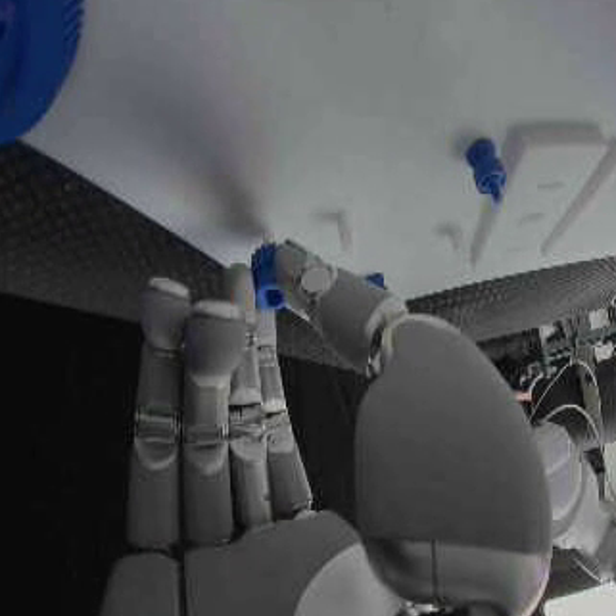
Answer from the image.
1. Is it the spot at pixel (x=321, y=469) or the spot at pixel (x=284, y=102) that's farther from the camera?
The spot at pixel (x=321, y=469).
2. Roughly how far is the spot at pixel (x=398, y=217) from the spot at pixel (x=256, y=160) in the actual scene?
8.1 cm.
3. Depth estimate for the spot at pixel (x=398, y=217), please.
13.8 cm.
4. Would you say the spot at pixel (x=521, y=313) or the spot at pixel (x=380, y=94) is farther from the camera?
The spot at pixel (x=521, y=313).
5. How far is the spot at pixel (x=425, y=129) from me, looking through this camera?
8.8 cm.
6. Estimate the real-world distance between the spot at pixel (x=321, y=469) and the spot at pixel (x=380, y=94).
122.6 cm.
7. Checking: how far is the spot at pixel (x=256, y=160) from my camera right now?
9.7 cm.
